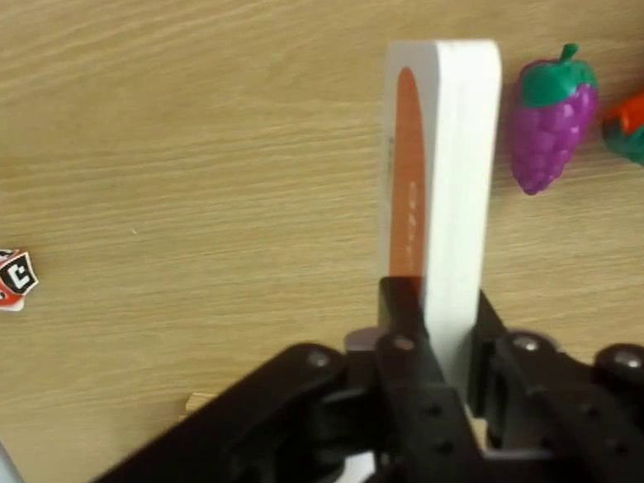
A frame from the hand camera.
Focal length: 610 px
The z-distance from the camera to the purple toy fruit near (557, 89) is 29.6 cm.
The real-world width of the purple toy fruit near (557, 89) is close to 3.8 cm.
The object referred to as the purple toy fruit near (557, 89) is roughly 8.2 cm long.
